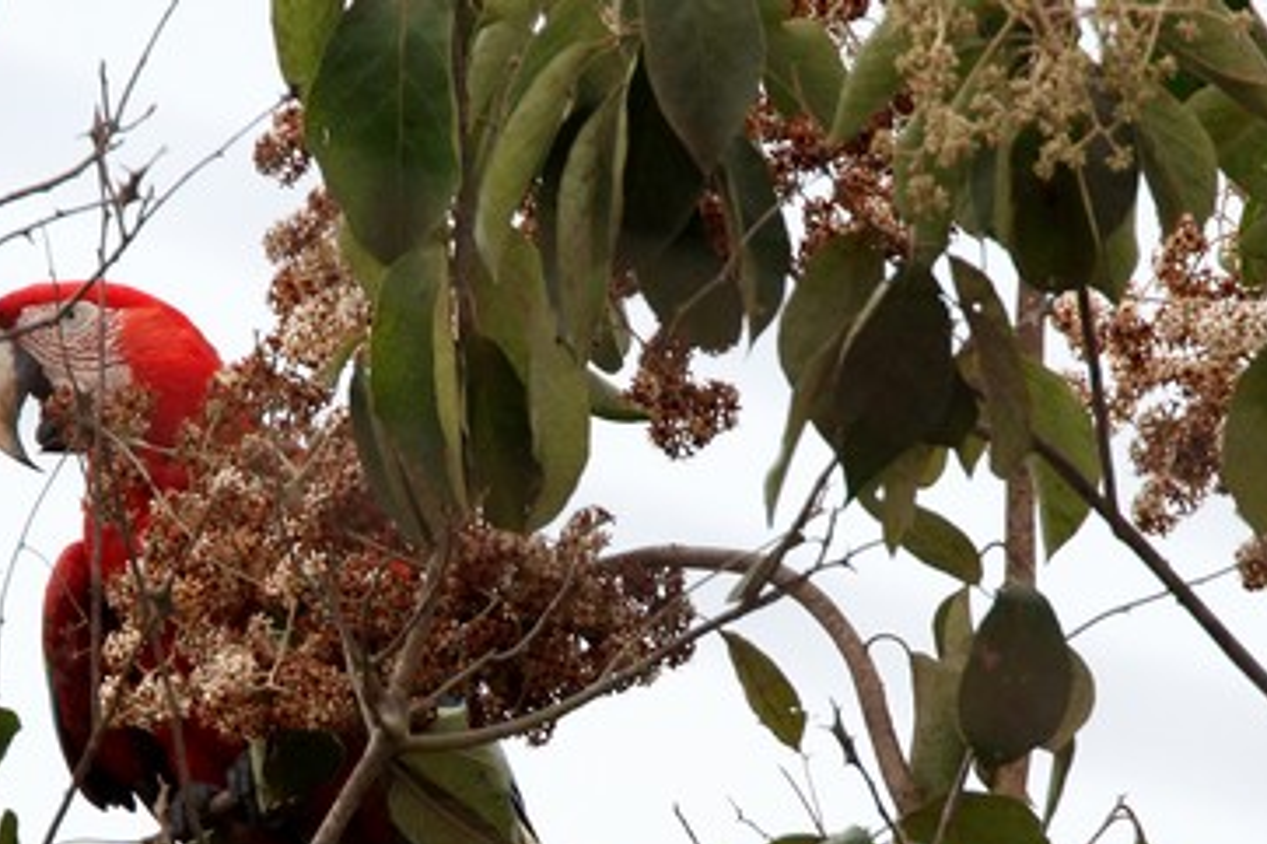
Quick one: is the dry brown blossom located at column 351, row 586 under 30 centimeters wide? Yes.
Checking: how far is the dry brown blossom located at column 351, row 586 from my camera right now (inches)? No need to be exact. 123 inches.
